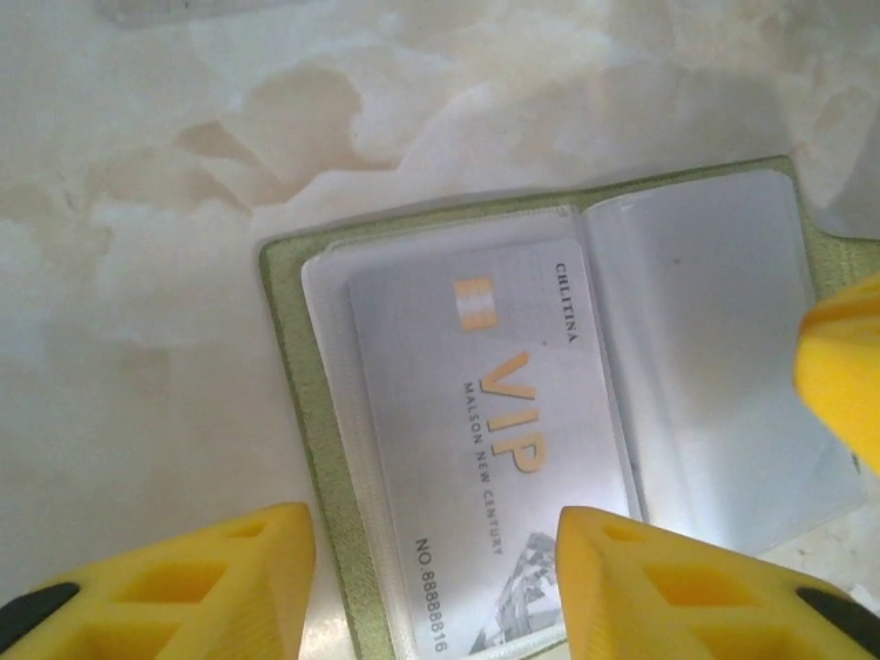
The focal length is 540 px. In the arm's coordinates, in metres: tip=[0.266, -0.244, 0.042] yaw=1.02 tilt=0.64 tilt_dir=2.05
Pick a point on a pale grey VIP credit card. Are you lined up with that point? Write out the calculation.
Pale grey VIP credit card: at (483, 413)
Going straight down, the gripper lands at: (390, 498)
Error right in the image ≈ 0.019 m
Error up in the image ≈ 0.019 m
Image right, in the arm's axes = (cos(yaw), sin(yaw)) = (cos(1.02), sin(1.02)) = (0.523, 0.852)
Image up, in the arm's axes = (-sin(yaw), cos(yaw)) = (-0.852, 0.523)
Move = error right × image right + error up × image up = 0.019 × (0.523, 0.852) + 0.019 × (-0.852, 0.523) = (-0.006, 0.026) m
Target = tip + move = (0.266, -0.244) + (-0.006, 0.026) = (0.260, -0.218) m
Distance to move = √((-0.006)² + 0.026²) = 0.027 m
Lined up (within 0.02 m)? 0.027 ≥ 0.02, so no
